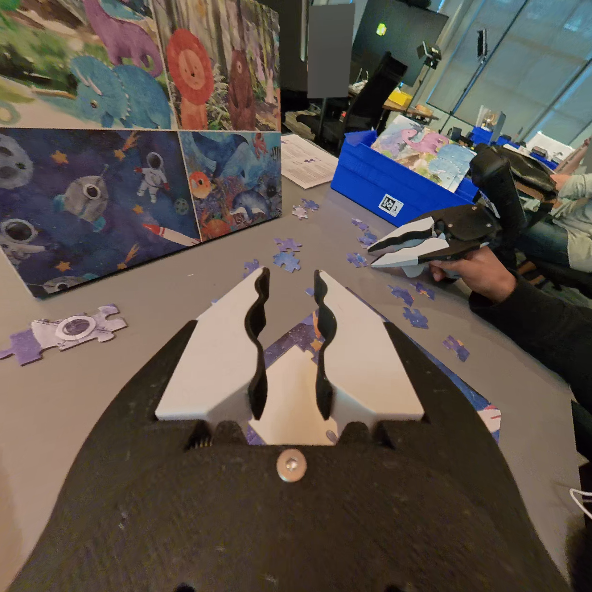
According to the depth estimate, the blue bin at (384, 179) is 18.8 inches from the camera.
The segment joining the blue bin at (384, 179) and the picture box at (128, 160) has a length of 16.8 inches.
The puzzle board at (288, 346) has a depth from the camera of 9.4 inches.
